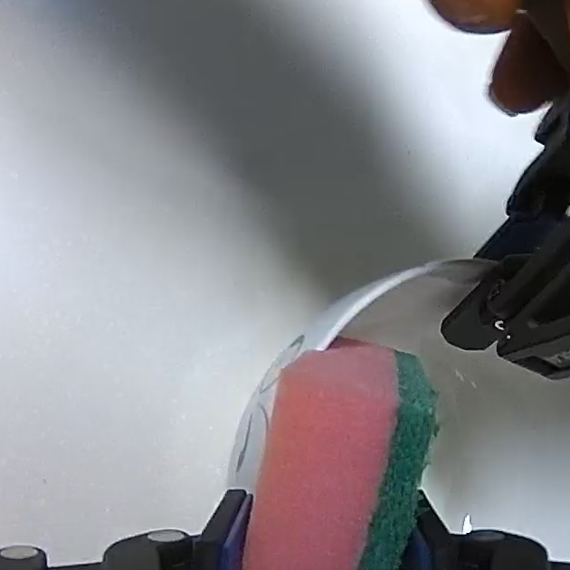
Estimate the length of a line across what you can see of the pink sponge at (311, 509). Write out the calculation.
Real span ~ 2.7 cm
Edges: (255, 497), (407, 532)
Span in pixels = sqrt((407 - 255)**2 + (532 - 497)**2) = 156 px
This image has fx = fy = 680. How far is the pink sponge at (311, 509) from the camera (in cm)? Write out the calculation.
Distance from the camera = focal length * real span / span in pixels = 680 * 2.7 / 156 = 11.8 cm
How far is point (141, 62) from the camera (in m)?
0.213
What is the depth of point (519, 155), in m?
0.294
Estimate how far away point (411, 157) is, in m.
0.264
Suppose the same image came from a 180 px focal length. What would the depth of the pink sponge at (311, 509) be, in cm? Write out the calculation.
Distance from the camera = focal length * real span / span in pixels = 180 * 2.7 / 156 = 3.1 cm
